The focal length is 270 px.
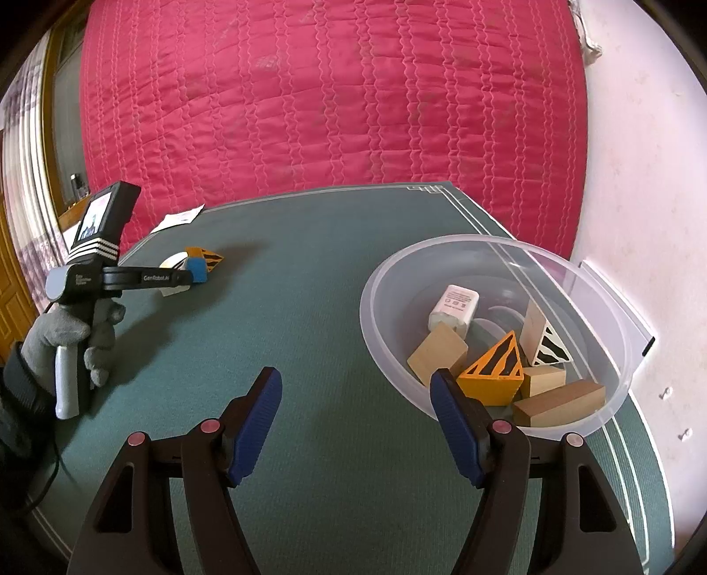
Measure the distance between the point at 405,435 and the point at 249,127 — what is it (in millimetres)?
721

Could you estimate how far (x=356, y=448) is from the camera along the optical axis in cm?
14.3

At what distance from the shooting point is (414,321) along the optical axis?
0.728 feet

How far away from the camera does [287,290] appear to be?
280 mm

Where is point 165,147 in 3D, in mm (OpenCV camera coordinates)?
(-549, -446, 556)

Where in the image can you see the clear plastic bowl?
[389, 283]

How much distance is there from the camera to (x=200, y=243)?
0.433m

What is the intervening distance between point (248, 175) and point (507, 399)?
0.720 metres

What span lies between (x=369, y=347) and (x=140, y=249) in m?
0.605

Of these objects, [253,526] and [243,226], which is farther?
[243,226]

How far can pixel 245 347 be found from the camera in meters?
0.216

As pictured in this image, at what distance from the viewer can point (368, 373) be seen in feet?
0.616

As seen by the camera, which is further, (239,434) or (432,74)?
(432,74)

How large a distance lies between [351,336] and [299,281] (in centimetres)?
10.5

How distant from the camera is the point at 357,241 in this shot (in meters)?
0.360

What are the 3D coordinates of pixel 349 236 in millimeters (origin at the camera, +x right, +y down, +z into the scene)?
(-7, -90, 373)

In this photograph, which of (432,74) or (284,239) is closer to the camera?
(284,239)

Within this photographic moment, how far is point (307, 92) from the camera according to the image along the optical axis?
0.506 meters
